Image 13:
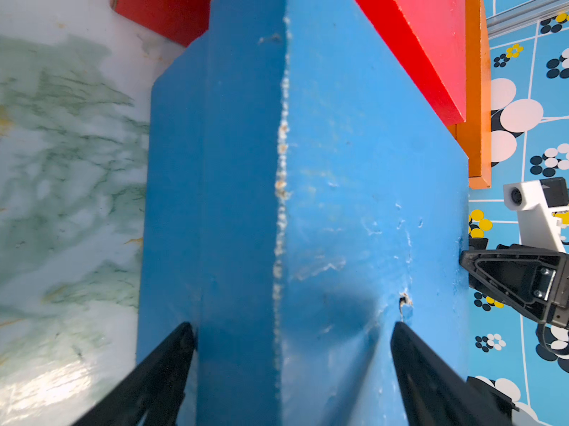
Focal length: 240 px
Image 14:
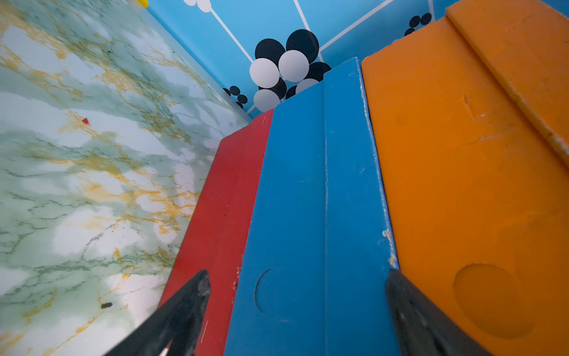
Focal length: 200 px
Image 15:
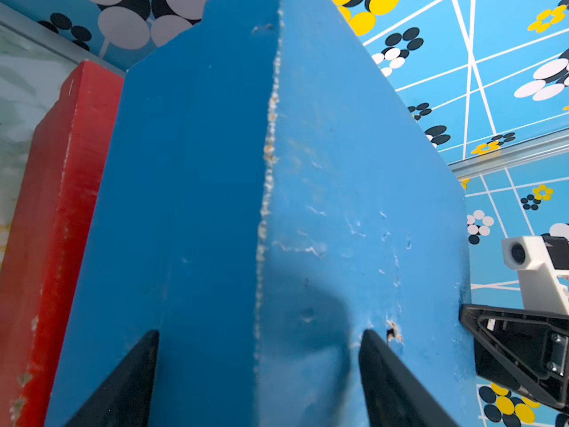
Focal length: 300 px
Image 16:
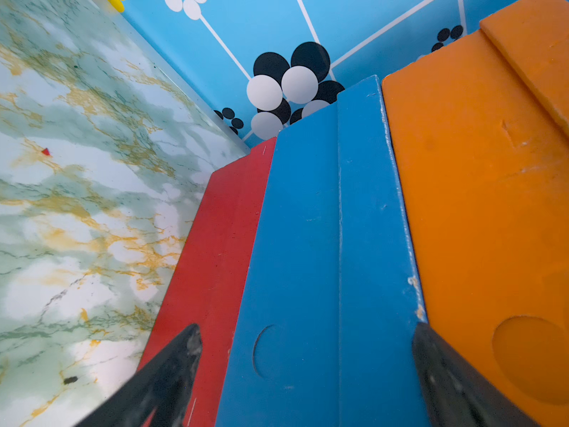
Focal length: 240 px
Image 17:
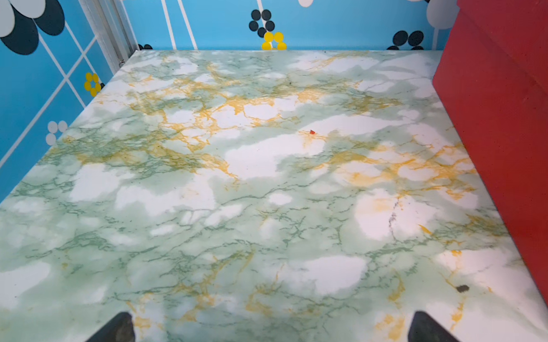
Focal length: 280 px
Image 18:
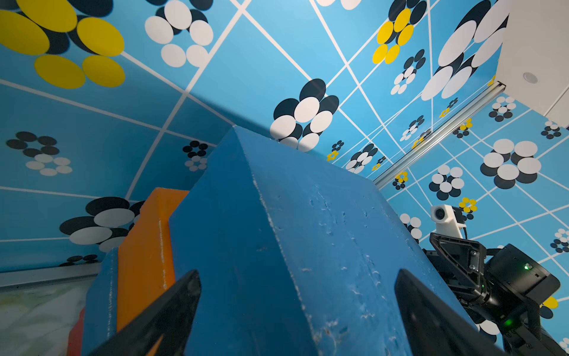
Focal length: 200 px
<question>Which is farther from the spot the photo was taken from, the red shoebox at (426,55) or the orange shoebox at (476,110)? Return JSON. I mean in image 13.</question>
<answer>{"estimate": "orange shoebox"}</answer>
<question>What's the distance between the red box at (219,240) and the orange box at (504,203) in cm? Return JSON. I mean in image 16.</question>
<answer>{"estimate_cm": 22.9}</answer>
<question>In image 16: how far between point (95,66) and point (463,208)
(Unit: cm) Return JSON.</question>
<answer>{"estimate_cm": 34.2}</answer>
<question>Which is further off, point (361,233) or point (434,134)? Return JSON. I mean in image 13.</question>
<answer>{"estimate": "point (434,134)"}</answer>
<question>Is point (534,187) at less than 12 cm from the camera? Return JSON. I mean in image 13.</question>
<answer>{"estimate": false}</answer>
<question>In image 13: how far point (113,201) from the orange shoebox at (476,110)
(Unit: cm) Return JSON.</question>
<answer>{"estimate_cm": 57.4}</answer>
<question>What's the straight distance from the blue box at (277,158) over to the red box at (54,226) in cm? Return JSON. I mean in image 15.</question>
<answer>{"estimate_cm": 15.6}</answer>
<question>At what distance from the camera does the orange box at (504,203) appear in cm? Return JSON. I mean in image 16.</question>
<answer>{"estimate_cm": 11.1}</answer>
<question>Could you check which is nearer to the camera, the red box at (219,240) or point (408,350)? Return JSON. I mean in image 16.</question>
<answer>{"estimate": "point (408,350)"}</answer>
